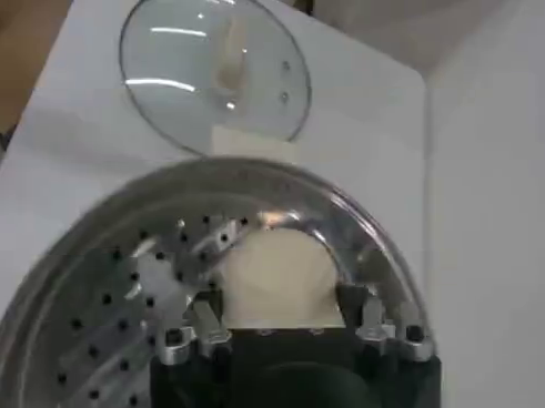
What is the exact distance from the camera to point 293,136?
1.799 ft

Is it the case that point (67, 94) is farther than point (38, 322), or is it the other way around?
point (67, 94)

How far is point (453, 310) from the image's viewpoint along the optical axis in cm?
52.3

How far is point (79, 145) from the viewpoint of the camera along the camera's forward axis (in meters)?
0.433

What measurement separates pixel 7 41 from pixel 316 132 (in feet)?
3.805

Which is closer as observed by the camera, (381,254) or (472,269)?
(381,254)

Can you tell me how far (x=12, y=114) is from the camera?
1.082m

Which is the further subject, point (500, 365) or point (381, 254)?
point (500, 365)

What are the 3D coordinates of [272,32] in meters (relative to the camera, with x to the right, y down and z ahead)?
(0.000, -0.281, 0.596)

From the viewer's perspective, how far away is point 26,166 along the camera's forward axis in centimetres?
40.4

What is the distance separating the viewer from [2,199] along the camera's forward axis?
1.265 feet

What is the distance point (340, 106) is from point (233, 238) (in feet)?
1.250

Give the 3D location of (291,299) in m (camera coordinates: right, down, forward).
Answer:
(0.009, 0.048, 0.181)

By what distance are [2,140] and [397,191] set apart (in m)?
1.112

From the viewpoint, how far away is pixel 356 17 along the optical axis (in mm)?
1107

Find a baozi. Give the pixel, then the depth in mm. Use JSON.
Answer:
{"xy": [280, 273], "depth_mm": 187}

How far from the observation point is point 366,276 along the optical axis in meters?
0.312

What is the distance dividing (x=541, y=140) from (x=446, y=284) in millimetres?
234
